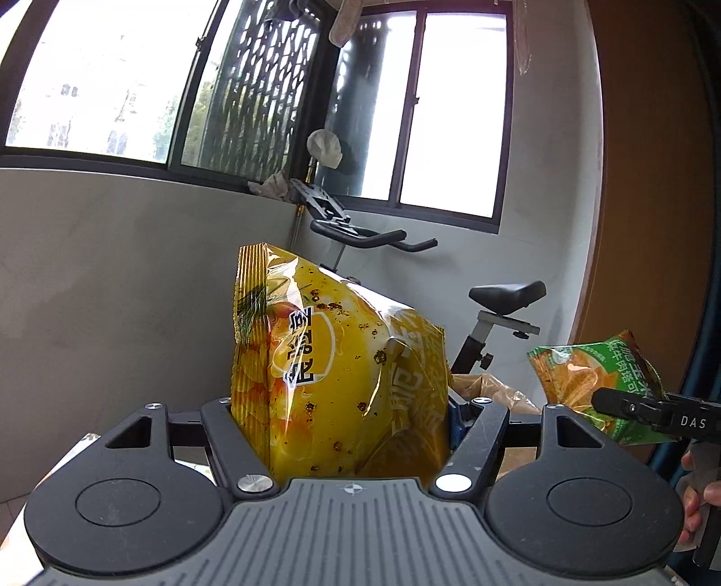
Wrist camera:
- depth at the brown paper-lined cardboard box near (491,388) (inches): 16
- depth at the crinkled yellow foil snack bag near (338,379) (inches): 4
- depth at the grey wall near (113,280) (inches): 33
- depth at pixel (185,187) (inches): 40
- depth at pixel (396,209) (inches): 59
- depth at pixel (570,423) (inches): 3
